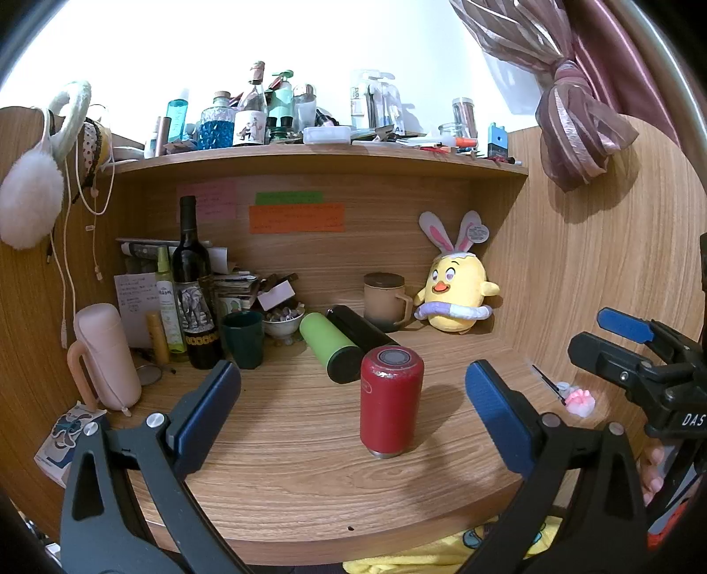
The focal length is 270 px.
the black tumbler @ (363, 329) camera range ... 482 mm
the green tumbler @ (334, 347) camera distance ... 409 mm
the red cylindrical cup @ (390, 404) depth from viewpoint ... 233 mm
